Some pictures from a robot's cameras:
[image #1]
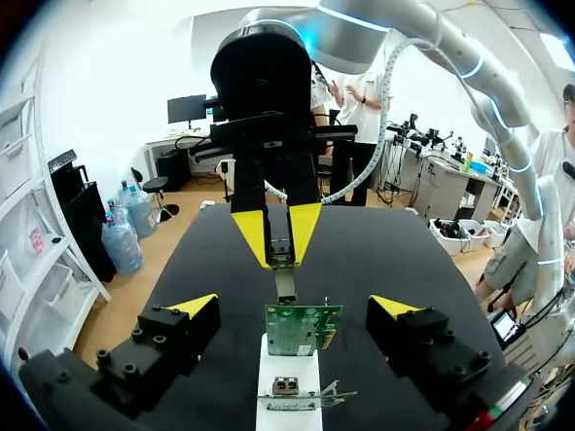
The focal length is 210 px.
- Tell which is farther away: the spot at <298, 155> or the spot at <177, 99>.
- the spot at <177, 99>
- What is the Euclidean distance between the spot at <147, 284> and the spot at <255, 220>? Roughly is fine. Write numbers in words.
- one thousand four hundred ninety-four millimetres
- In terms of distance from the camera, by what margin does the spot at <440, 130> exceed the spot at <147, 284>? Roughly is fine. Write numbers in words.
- one thousand forty millimetres
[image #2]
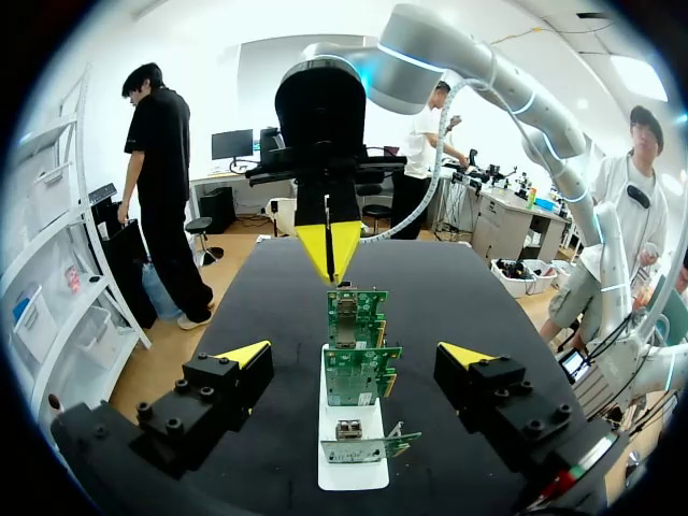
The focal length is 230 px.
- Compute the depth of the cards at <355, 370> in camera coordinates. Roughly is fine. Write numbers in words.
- one hundred ninety millimetres
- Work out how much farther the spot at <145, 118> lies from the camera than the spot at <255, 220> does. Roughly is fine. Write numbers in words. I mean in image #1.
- one thousand seven hundred fifty-two millimetres
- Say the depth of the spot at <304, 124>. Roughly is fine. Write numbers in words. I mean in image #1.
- one hundred fifty-four millimetres
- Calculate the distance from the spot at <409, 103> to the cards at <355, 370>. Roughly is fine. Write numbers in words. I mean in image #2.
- three hundred twenty-four millimetres
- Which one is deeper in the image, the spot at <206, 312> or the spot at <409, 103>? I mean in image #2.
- the spot at <206, 312>
